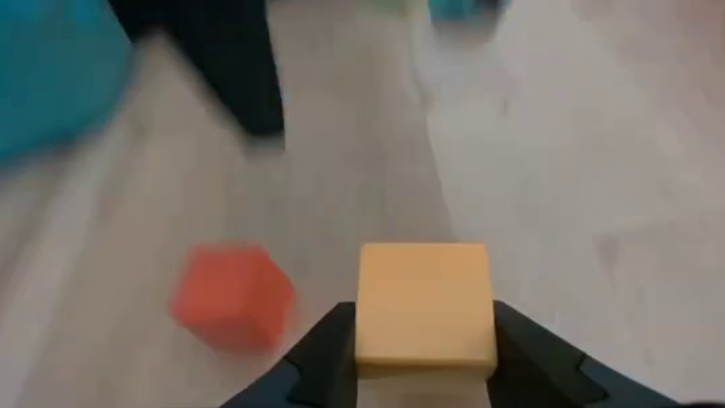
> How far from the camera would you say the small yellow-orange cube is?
9.6 cm.
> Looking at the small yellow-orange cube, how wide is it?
3.0 cm.
